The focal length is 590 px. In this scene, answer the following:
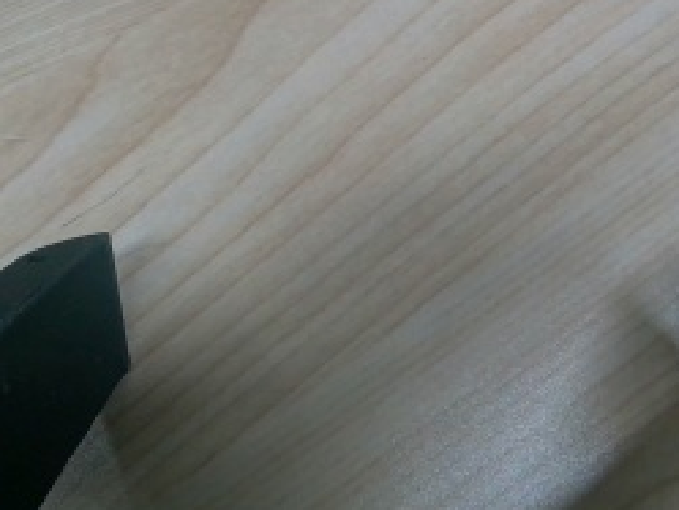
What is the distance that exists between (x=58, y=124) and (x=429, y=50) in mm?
80

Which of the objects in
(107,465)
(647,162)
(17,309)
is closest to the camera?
(17,309)

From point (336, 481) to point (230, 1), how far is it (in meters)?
0.108

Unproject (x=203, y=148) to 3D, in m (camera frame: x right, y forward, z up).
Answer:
(-0.027, 0.120, 0.021)

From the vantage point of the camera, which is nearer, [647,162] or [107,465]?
[107,465]

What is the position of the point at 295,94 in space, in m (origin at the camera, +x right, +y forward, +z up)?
(-0.009, 0.126, 0.034)

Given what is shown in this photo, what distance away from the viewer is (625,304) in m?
0.104

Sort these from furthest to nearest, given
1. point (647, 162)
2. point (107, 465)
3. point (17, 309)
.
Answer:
point (647, 162), point (107, 465), point (17, 309)

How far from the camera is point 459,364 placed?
0.101 meters

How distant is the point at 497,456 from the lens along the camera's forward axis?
94 mm

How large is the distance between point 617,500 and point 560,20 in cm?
10.2

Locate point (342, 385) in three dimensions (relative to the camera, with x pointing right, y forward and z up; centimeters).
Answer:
(0.1, 9.9, -2.2)

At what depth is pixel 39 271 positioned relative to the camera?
0.075m

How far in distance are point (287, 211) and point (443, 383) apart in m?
0.043

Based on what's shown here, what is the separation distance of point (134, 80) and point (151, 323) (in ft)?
0.183

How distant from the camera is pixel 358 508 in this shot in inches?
3.61

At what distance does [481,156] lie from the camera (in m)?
0.118

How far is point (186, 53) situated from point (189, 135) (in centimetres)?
2.3

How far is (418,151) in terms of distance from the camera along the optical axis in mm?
119

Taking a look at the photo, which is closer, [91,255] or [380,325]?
[91,255]

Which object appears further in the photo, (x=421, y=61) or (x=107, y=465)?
(x=421, y=61)

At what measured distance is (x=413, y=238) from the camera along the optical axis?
11.1cm

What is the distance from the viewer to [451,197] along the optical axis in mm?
114
